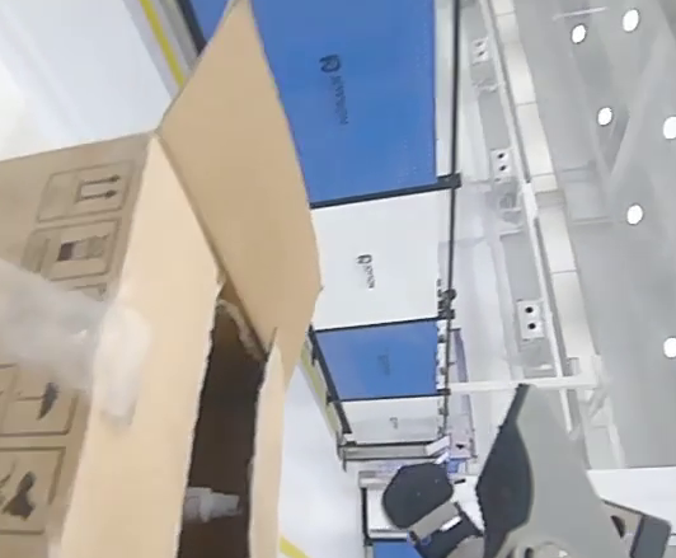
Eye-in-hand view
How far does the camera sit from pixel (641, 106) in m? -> approx. 8.02 meters
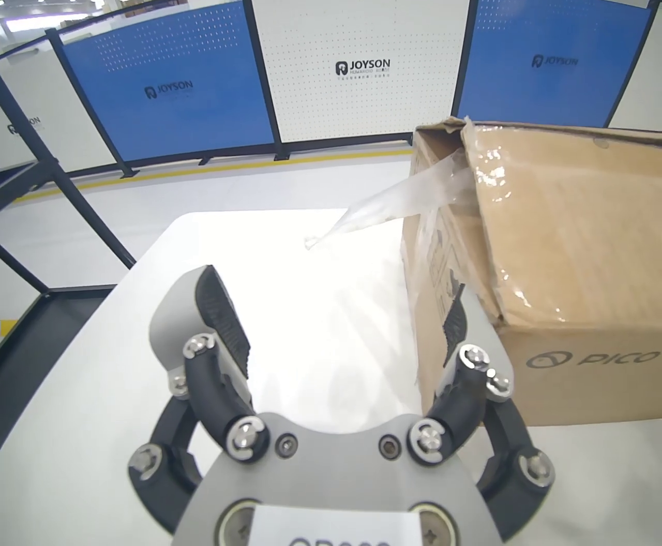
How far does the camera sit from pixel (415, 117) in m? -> approx. 2.04 meters
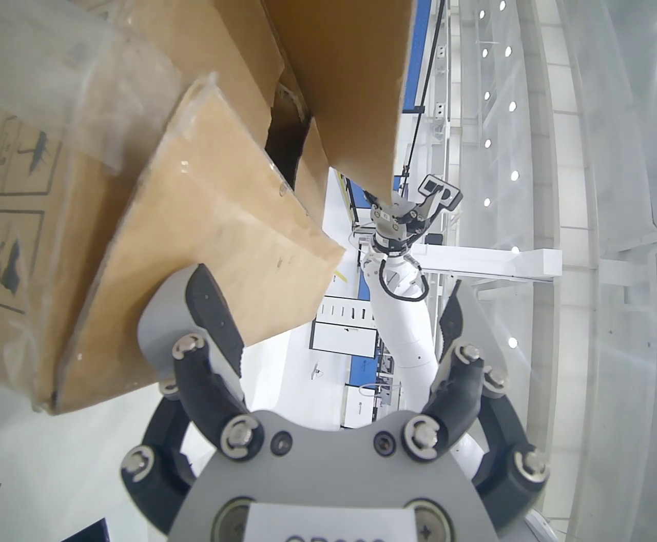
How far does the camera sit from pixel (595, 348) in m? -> approx. 4.62 meters
